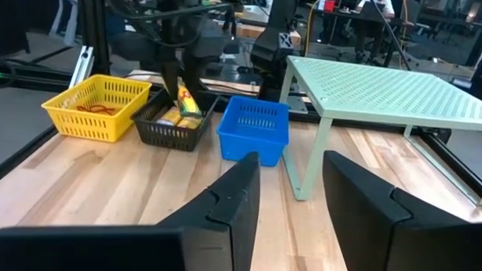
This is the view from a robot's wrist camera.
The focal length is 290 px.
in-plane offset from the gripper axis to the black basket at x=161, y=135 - left: 185 mm, down: 129 mm
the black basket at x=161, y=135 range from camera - 455 mm
